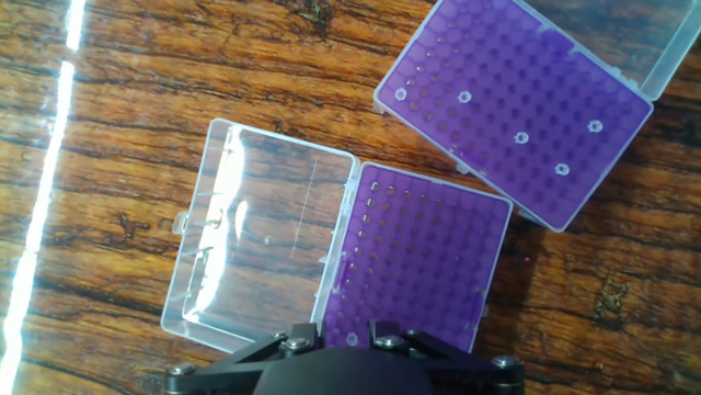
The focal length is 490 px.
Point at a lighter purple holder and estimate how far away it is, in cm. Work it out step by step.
Pixel: (426, 263)
Edges: (341, 252), (487, 290)
Size in pixels = sqrt((487 - 341)^2 + (290 - 252)^2) = 151 px
Physical size: about 7.9 cm
Distance from the camera = focal length * physical size / size in pixels = 490 * 7.9 / 151 = 25.6 cm
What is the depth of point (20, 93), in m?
0.295
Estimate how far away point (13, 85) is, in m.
0.295
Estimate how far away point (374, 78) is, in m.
0.297
